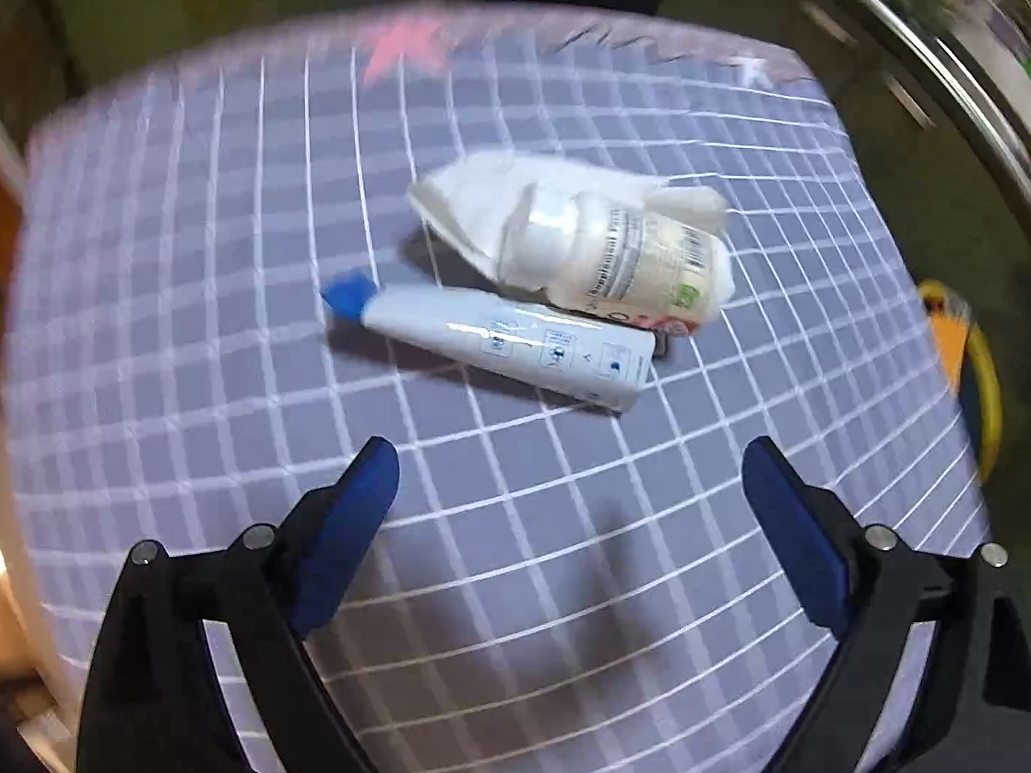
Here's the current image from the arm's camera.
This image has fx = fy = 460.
Locate a white tube and estimate the distance from the camera (metres).
(501, 347), 0.152 meters
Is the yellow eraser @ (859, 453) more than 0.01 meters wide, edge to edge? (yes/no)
I don't see the yellow eraser anywhere in the frame.
Give a pixel on the checked tablecloth, and its distance along the optical axis in metres.
(203, 280), 0.147 meters
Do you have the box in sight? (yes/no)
no
